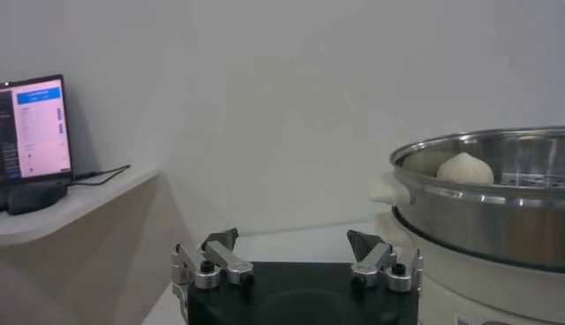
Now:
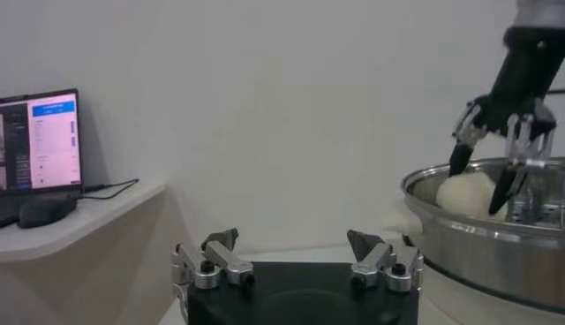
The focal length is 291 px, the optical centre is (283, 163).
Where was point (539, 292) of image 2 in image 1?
[524, 252]
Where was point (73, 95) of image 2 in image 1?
[58, 81]
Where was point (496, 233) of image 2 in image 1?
[483, 197]
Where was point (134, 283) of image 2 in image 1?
[131, 270]
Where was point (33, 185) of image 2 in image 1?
[23, 175]
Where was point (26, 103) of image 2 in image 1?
[10, 91]
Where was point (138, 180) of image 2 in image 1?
[129, 166]
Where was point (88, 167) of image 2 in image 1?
[78, 154]
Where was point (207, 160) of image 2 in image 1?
[199, 143]
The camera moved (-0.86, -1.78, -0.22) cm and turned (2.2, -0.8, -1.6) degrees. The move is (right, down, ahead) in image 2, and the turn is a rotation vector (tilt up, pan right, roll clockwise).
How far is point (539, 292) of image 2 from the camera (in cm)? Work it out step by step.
Same point in image 1: (524, 252)
Lens distortion: small
With the camera's turn undone = (524, 252) rotated by (-2.2, 0.8, 1.6) degrees = (531, 272)
Disparity in y = 272 - 292 = -20 px
Pixels from centre = 272 - 163 = 109 px
Depth = (focal length * move down - pixels from centre * move ahead) / disparity = (291 * (-1.78) - 109 * (-0.22)) / (-20) = (-517.98 - (-23.98)) / (-20) = -494 / (-20) = 24.7 cm
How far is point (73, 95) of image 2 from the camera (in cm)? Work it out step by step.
Same point in image 1: (58, 81)
Lens distortion: small
With the camera's turn undone = (58, 81) rotated by (-2.2, 0.8, 1.6) degrees = (69, 88)
Disparity in y = 88 - 95 = -7 px, too small to triangulate
Depth by eye ~ 70.5 cm
